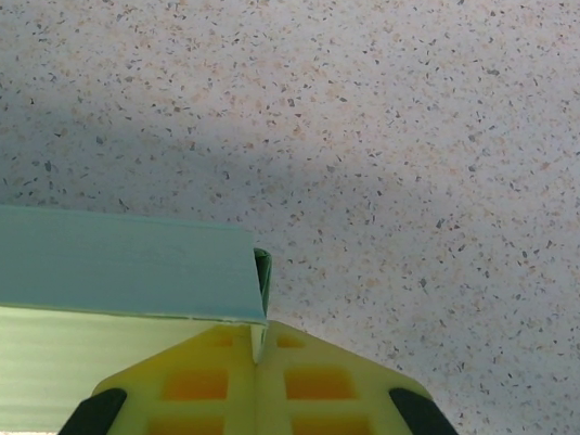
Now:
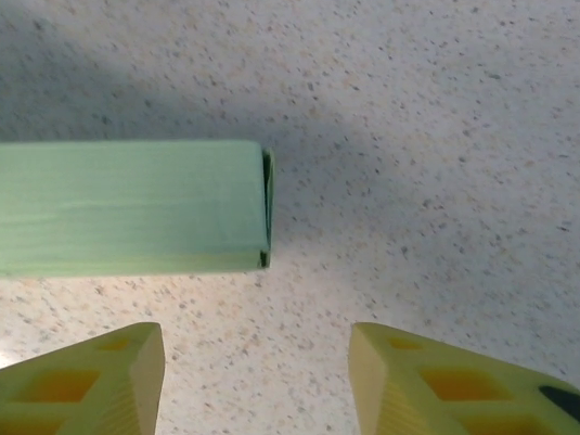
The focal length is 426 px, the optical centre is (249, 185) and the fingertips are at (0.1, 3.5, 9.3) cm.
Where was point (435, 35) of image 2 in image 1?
[423, 31]
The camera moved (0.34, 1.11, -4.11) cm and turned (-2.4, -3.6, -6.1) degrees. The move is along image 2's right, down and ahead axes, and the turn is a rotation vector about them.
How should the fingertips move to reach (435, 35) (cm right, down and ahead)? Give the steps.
Same point in image 1: (423, 31)
Lens distortion: small
With the camera's turn undone = (423, 31) rotated by (2.4, 3.6, 6.1) degrees = (475, 27)
Disparity in x = 475 - 435 = 40 px
Pixels from centre = 475 - 249 = 226 px
Depth = (focal length * move right - pixels from centre * move ahead) / disparity = (426 * 0.34 - 226 * (-4.11)) / 40 = (144.84 - (-928.86)) / 40 = 1073.7 / 40 = 26.8 cm
Right of the camera: about 11.8 cm
Down from the camera: about -9.6 cm
From the fingertips = (right, down, depth) - fingertips = (11.8, -9.6, 26.8) - (0.1, 3.5, 9.3) = (11.7, -13.1, 17.5) cm
Would closing now pinch that exact spot? no
